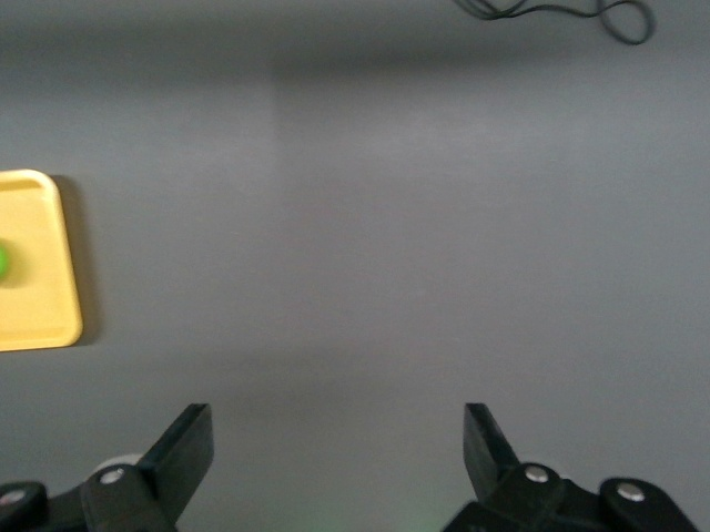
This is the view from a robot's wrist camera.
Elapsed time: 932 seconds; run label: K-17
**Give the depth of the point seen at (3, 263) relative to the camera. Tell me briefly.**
Looks like 658 millimeters.

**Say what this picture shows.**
A mostly bare grey surface with a yellow tray cut off at the left edge and a dark cable at the top right.

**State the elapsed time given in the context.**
The elapsed time is 932 seconds.

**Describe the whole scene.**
A plain grey surface fills most of the view, with a yellow tray at the left holding something bright green that is mostly out of frame. A thin dark cable curls into a loop at the top right, and two black jaws with silver screws reach in from the bottom.

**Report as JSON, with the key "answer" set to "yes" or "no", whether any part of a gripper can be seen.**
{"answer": "yes"}

